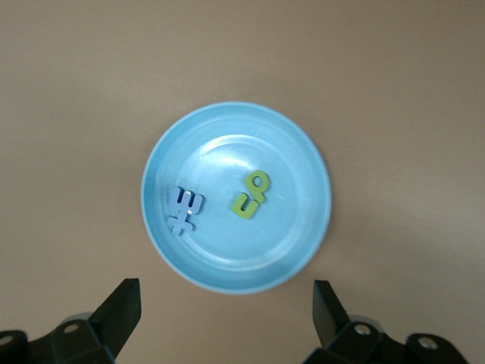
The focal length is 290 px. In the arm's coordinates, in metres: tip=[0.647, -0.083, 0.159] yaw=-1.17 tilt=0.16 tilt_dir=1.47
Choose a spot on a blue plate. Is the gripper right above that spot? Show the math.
Blue plate: pixel (236, 183)
Spot straight below the gripper: (256, 239)
Offset right in the picture ≈ -0.020 m
Offset up in the picture ≈ 0.062 m
Picture right, in the arm's axes = (cos(yaw), sin(yaw)) = (cos(-1.17), sin(-1.17)) = (0.390, -0.921)
Picture up, in the arm's axes = (-sin(yaw), cos(yaw)) = (0.921, 0.390)
Move = offset right * picture right + offset up * picture up = -0.020 * (0.390, -0.921) + 0.062 * (0.921, 0.390) = (0.049, 0.043) m
Target = tip + move = (0.647, -0.083) + (0.049, 0.043) = (0.696, -0.040) m
Length of the move = sqrt(0.049^2 + 0.043^2) = 0.065 m
Lined up (within 0.02 m)? 0.065 >= 0.02, so no
